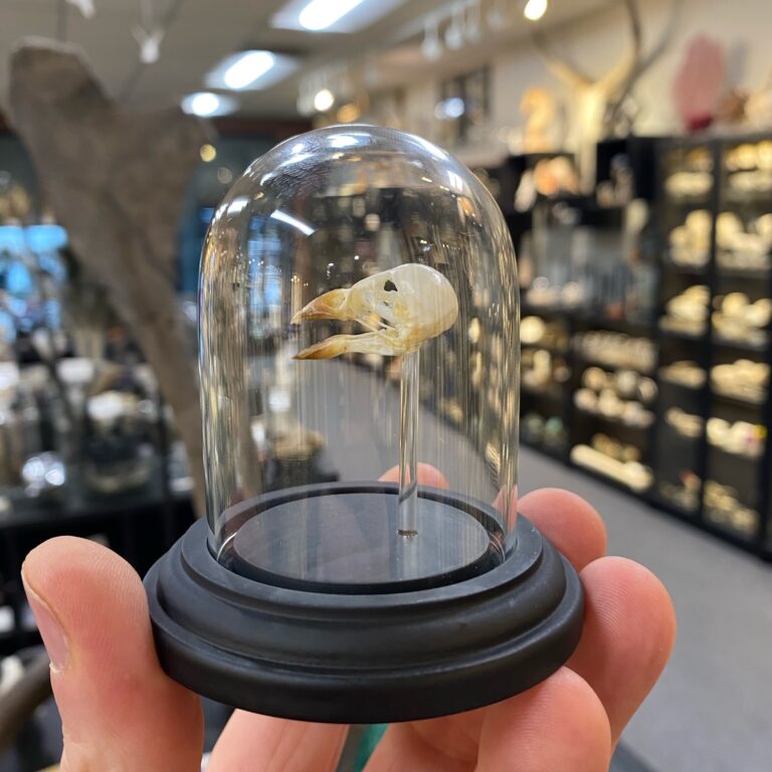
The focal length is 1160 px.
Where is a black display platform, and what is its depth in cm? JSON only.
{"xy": [365, 634], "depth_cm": 17.7}
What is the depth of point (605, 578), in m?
0.20
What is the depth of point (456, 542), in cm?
20.9
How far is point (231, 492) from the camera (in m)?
0.23
